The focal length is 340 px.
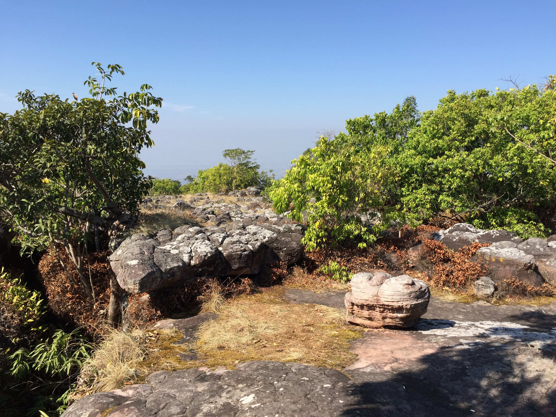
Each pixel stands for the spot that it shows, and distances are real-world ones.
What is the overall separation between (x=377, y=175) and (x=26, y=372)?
32.4 feet

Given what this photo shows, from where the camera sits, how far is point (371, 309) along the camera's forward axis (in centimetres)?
638

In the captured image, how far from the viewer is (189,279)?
330 inches

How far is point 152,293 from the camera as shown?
7.82 m

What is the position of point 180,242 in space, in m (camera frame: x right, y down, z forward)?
(-2.51, 0.89, 8.84)

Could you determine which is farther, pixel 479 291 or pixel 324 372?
pixel 479 291

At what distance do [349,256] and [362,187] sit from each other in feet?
7.23

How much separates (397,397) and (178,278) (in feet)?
18.0

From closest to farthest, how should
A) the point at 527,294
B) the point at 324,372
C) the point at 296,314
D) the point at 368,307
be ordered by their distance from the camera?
the point at 324,372, the point at 368,307, the point at 296,314, the point at 527,294

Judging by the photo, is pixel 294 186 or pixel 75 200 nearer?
pixel 75 200

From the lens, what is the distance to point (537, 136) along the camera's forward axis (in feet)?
32.6

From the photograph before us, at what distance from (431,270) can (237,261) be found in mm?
6194

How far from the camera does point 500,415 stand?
3574 millimetres

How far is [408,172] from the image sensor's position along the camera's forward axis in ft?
53.6

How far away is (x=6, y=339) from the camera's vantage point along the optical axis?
262 inches

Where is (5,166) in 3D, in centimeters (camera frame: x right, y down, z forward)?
(-552, -85, 693)

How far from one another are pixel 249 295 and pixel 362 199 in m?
4.80

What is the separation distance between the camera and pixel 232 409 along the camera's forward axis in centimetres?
387

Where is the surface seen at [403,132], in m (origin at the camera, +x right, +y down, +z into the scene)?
(7.21, -4.39, 19.69)

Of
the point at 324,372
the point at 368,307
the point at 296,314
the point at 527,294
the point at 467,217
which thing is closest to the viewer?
the point at 324,372

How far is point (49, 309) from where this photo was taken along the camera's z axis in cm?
833

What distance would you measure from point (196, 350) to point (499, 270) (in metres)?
8.86

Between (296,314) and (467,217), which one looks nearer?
(296,314)
